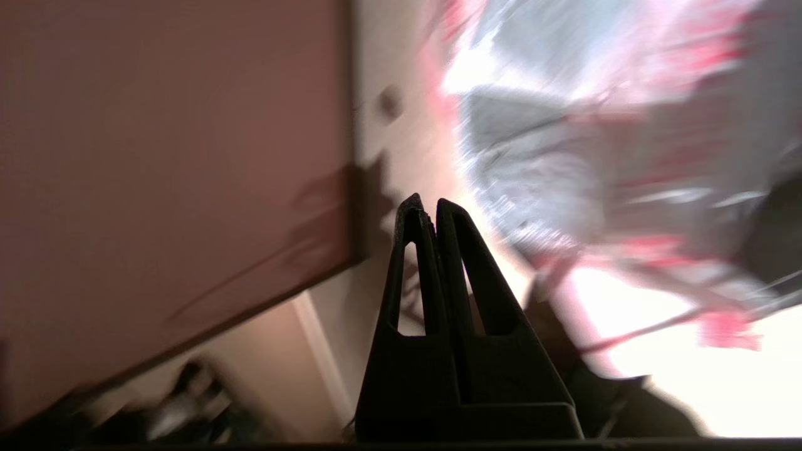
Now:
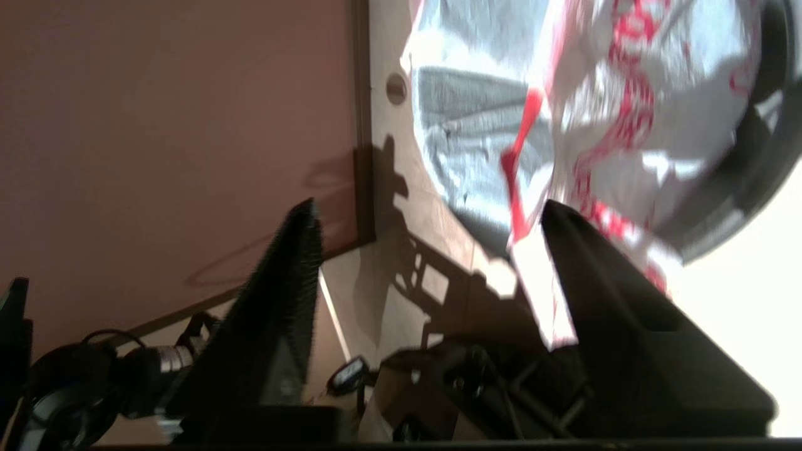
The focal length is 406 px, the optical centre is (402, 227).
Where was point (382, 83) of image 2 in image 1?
[374, 98]
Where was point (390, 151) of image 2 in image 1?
[383, 167]
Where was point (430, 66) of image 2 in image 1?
[482, 85]
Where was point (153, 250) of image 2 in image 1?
[133, 288]
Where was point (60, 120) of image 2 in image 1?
[23, 148]
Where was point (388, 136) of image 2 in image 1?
[382, 153]
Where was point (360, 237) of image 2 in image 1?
[351, 257]
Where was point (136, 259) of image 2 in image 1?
[114, 299]
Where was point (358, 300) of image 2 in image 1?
[347, 322]
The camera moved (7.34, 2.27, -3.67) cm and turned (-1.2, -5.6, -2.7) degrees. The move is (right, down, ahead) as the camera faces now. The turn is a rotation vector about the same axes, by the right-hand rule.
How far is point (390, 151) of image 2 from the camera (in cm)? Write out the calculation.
Same point in image 1: (383, 167)
Lens distortion: small
Without the rotation = (383, 167) rotated by (1.2, 5.6, 2.7) degrees = (426, 158)
Shift in x = 426 - 390 = 36 px
Pixels from centre = 426 - 402 = 24 px
Depth = (focal length · move right - pixels from centre · move ahead) / shift = (406 · 7.34 - 24 · (-3.67)) / 36 = (2980.04 - (-88.08)) / 36 = 3068.12 / 36 = 85.2 cm
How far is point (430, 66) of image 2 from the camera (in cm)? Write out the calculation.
Same point in image 1: (482, 85)
Lens distortion: small
Without the rotation = (482, 85) rotated by (1.2, 5.6, 2.7) degrees = (532, 77)
Shift in x = 532 - 430 = 102 px
Pixels from centre = 532 - 402 = 130 px
Depth = (focal length · move right - pixels from centre · move ahead) / shift = (406 · 7.34 - 130 · (-3.67)) / 102 = (2980.04 - (-477.1)) / 102 = 3457.14 / 102 = 33.9 cm
